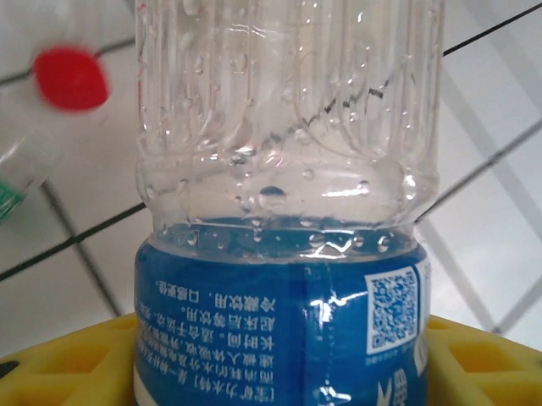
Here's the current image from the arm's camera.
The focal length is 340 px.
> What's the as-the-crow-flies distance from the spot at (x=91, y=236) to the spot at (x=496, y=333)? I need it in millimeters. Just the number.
275
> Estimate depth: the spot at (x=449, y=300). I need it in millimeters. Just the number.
232
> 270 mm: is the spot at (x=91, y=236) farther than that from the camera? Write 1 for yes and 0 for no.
0
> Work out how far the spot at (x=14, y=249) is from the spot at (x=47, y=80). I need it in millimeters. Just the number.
87
